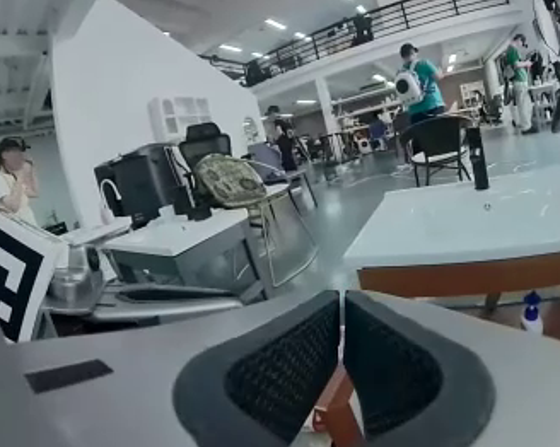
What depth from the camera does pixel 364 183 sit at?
322.0 cm

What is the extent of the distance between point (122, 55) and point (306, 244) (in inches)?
147.62

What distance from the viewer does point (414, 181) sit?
8.453 feet

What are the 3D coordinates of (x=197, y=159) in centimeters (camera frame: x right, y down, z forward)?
(-83.3, -60.5, 252.8)

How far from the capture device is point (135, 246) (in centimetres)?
113.0

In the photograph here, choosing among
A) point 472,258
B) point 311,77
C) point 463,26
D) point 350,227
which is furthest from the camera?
point 311,77

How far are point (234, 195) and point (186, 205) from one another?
10.08 inches

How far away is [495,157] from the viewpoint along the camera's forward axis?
7.414 feet

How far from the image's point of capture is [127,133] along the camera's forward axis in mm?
3267

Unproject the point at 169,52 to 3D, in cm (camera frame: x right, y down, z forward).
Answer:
(-206.1, -282.0, 384.3)

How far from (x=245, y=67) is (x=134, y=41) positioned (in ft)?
13.243

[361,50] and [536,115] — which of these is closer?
[536,115]

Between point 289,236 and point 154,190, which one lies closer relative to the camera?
point 289,236

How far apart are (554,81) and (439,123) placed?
3885mm

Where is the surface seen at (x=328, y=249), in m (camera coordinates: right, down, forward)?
(0.320, 0.183, 1.739)

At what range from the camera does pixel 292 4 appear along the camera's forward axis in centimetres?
535.5

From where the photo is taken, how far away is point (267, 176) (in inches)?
106.52

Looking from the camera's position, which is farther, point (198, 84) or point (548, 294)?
point (198, 84)

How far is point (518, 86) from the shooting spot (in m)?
2.457

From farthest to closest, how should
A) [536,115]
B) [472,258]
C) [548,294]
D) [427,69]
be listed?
[536,115] → [427,69] → [548,294] → [472,258]

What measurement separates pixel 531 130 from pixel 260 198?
439.8 cm

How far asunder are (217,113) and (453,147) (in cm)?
441.8

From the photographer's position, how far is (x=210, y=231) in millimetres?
1114
